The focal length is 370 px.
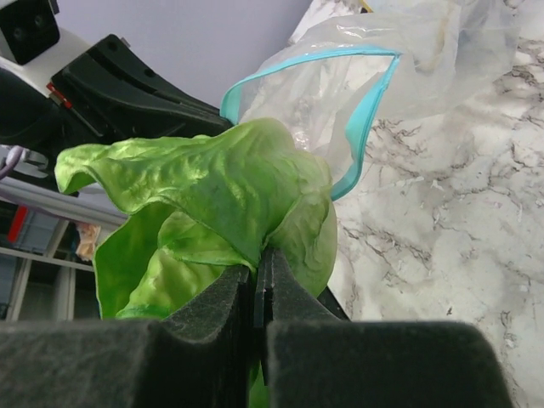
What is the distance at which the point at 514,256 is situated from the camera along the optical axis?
30.7cm

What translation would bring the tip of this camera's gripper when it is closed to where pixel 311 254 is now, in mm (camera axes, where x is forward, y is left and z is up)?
(4, -21, -2)

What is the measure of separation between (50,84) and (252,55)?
566 millimetres

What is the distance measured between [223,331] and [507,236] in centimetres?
32.8

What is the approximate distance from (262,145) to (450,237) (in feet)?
0.89

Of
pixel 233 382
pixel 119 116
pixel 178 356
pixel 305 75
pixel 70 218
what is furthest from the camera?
pixel 70 218

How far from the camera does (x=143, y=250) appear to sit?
6.33 inches

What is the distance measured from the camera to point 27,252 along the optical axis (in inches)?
89.80

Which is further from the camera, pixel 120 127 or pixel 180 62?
pixel 180 62

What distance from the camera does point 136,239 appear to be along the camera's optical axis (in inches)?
6.29

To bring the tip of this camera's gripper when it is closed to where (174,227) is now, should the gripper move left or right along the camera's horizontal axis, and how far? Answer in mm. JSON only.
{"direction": "left", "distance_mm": 33}

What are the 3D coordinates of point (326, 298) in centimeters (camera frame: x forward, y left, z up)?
(45.5, -6.8, -11.7)

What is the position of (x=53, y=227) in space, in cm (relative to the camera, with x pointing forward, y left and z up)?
(226.5, 133.9, -14.4)

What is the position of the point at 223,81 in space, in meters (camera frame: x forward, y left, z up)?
(0.772, 0.100, 0.256)

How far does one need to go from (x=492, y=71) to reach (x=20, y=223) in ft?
8.15

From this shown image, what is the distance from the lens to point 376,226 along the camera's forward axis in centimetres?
42.9

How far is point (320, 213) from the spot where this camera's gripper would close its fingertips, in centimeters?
3.1

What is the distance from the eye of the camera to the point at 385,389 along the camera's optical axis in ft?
0.10

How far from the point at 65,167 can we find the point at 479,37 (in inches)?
15.42

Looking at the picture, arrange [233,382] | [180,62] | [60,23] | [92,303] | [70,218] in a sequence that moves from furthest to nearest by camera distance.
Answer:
[92,303], [70,218], [180,62], [60,23], [233,382]

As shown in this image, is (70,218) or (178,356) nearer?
(178,356)

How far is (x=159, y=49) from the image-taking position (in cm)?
69.5

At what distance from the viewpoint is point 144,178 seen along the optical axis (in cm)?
13.7

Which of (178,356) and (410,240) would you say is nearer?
(178,356)

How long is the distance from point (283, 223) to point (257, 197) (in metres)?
0.01

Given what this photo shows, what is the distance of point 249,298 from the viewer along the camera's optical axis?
10.3cm

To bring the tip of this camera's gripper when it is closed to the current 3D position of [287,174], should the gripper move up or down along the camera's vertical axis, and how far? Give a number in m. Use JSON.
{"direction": "up", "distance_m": 0.032}
